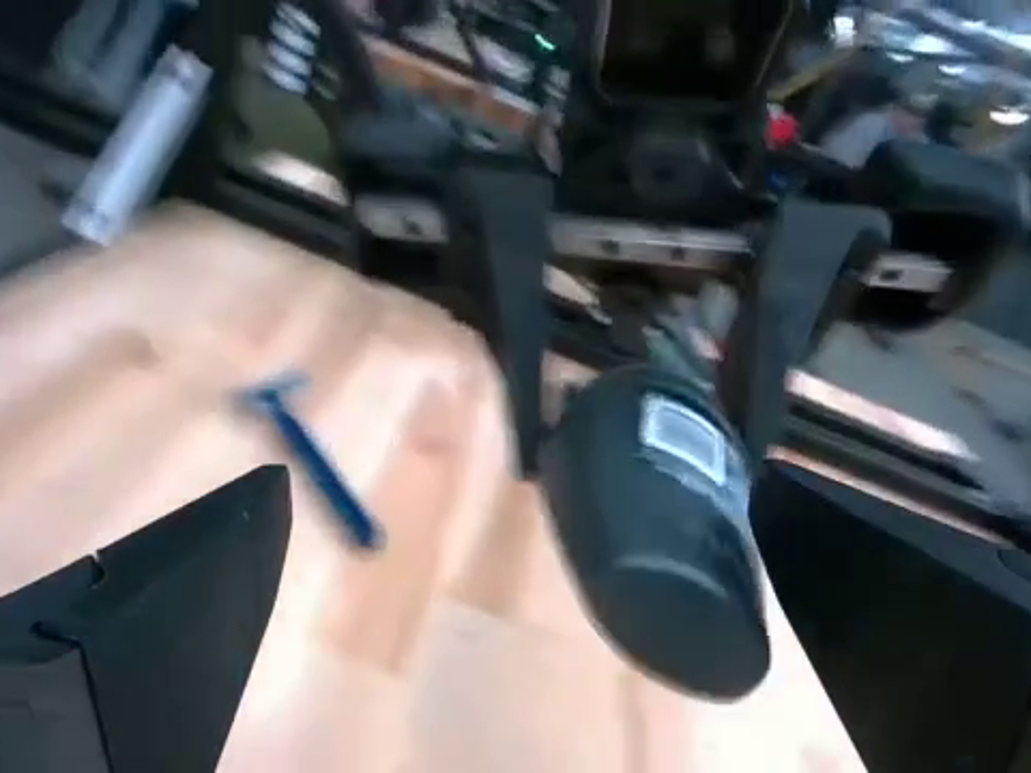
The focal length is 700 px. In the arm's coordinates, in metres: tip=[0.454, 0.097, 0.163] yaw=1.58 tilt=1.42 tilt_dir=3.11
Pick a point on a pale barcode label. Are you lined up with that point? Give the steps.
Pale barcode label: at (686, 441)
Going straight down, the gripper lands: below the image
Gap right in the image ≈ 0.026 m
Gap up in the image ≈ 0.017 m
Image right, in the arm's axes = (cos(yaw), sin(yaw)) = (cos(1.58), sin(1.58)) = (-0.009, 1.000)
Image up, in the arm's axes = (-sin(yaw), cos(yaw)) = (-1.000, -0.009)
Move = gap right * image right + gap up * image up = 0.026 * (-0.009, 1.000) + 0.017 * (-1.000, -0.009) = (-0.017, 0.026) m
Goal = tip + move = (0.454, 0.097) + (-0.017, 0.026) = (0.437, 0.123) m
Length of the move = sqrt((-0.017)^2 + 0.026^2) = 0.031 m
Lined up (within 0.02 m)? 0.031 >= 0.02, so no
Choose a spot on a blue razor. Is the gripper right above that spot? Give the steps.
Blue razor: at (325, 477)
Going straight down, the gripper lands: below the image
Gap right in the image ≈ -0.037 m
Gap up in the image ≈ 0.191 m
Image right, in the arm's axes = (cos(yaw), sin(yaw)) = (cos(1.58), sin(1.58)) = (-0.009, 1.000)
Image up, in the arm's axes = (-sin(yaw), cos(yaw)) = (-1.000, -0.009)
Move = gap right * image right + gap up * image up = -0.037 * (-0.009, 1.000) + 0.191 * (-1.000, -0.009) = (-0.191, -0.039) m
Goal = tip + move = (0.454, 0.097) + (-0.191, -0.039) = (0.263, 0.058) m
Length of the move = sqrt((-0.191)^2 + (-0.039)^2) = 0.195 m
Lined up (within 0.02 m)? 0.195 >= 0.02, so no
